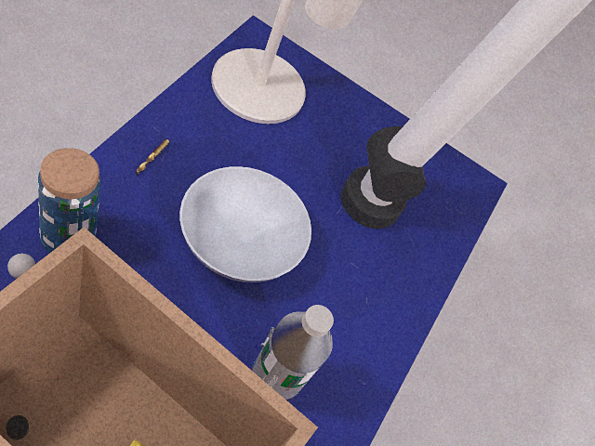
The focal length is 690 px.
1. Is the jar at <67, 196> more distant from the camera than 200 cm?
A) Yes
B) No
B) No
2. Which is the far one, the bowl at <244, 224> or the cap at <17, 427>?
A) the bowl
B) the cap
A) the bowl
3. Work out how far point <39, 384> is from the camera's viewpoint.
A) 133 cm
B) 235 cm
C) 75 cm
C) 75 cm
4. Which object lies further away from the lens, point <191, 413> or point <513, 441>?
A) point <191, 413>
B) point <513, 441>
B) point <513, 441>
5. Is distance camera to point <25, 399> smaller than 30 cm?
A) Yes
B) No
B) No
